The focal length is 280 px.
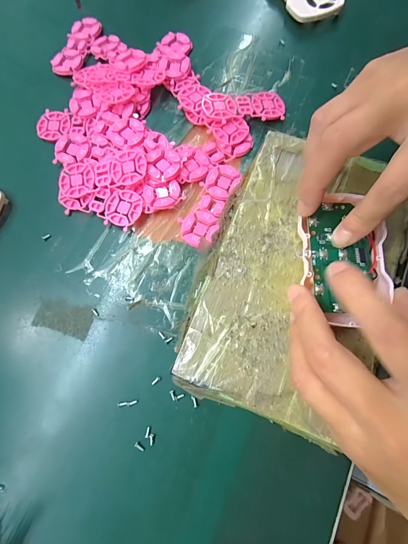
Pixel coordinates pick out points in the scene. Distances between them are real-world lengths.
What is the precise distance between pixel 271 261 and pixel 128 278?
0.111 m

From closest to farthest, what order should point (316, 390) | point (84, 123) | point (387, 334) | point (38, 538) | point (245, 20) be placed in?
point (387, 334) < point (316, 390) < point (38, 538) < point (84, 123) < point (245, 20)

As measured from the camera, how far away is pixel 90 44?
0.285m

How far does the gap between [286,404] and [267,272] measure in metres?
0.085

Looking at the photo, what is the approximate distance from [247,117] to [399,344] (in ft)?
0.734

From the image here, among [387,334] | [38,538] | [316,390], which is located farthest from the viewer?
[38,538]

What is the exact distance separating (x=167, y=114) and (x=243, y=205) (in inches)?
5.03

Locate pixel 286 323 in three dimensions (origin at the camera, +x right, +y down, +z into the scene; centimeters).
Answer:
(5.5, 3.5, 18.9)

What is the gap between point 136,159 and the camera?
9.22 inches

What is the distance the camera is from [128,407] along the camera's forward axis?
0.651 feet

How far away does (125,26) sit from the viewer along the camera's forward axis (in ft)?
1.107

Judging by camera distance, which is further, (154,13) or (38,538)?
(154,13)

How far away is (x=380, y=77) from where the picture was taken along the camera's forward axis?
153mm

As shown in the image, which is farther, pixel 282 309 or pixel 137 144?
pixel 137 144

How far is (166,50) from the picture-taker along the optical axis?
281 mm

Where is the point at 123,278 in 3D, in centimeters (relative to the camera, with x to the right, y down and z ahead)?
(-6.4, 0.5, 22.5)

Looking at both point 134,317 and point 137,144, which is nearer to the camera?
point 134,317

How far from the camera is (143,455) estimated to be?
192 mm

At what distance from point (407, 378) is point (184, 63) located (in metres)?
0.305

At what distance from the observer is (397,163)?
0.147 meters

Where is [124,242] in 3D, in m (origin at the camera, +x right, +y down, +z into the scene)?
(-0.065, -0.024, 0.233)

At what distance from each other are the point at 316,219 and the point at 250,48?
0.685 feet

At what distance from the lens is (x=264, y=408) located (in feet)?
0.575
